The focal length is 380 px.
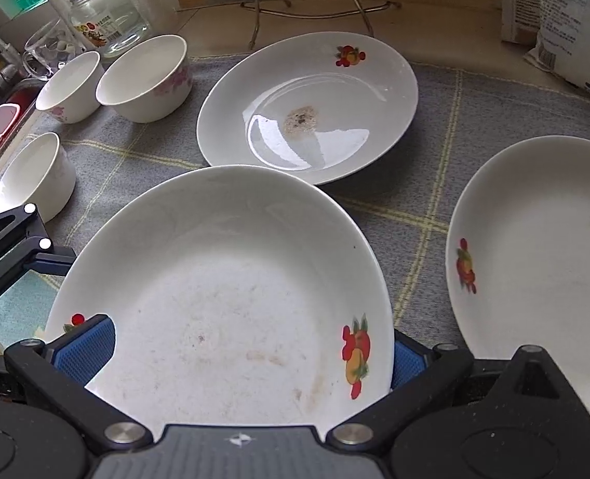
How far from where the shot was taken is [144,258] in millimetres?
180

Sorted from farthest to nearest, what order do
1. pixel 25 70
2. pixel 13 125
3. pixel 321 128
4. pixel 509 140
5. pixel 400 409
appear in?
pixel 25 70 > pixel 13 125 > pixel 321 128 > pixel 509 140 > pixel 400 409

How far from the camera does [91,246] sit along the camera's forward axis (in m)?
0.17

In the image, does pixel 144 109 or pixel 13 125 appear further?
pixel 13 125

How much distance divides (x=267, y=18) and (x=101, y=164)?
269mm

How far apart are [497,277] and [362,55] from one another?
0.22m

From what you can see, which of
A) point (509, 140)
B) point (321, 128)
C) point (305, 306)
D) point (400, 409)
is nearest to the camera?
point (400, 409)

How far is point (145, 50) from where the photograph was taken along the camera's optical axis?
379mm

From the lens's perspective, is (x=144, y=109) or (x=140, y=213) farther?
(x=144, y=109)

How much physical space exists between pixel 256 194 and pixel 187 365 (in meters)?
0.08

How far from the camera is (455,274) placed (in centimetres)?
19.6

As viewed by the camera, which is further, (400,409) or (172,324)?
(172,324)

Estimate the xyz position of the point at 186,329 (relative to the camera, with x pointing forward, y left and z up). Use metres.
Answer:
(0.168, 0.049, -0.042)

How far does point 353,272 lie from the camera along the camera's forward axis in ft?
0.44

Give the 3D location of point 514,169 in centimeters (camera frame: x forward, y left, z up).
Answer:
(22.2, -14.5, 4.4)

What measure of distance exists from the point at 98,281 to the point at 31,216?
2.67 inches

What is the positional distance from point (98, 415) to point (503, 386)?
83 mm

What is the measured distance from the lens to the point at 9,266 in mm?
170

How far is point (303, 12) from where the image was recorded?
40.8 cm

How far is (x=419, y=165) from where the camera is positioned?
270 millimetres

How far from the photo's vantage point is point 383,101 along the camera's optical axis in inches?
11.58

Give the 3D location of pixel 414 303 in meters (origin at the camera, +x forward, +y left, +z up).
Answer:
(0.226, -0.074, -0.039)

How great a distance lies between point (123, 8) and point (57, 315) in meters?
0.50
